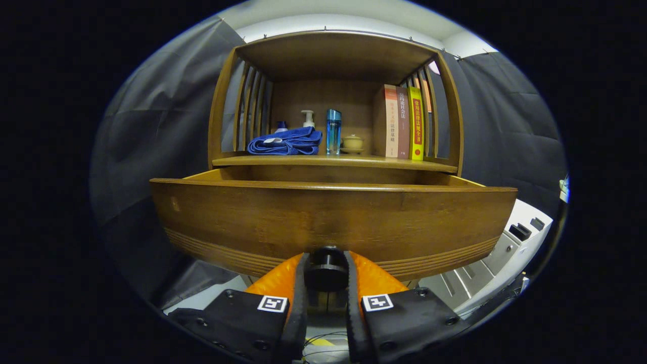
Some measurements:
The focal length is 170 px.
estimated depth of the tabletop at (334, 161) (centimeters): 30.5
closest to lens, the spot at pixel (318, 84) or the spot at pixel (464, 211): spot at pixel (464, 211)
distance camera to the brown wooden drawer at (334, 217) (centimeters): 15.6
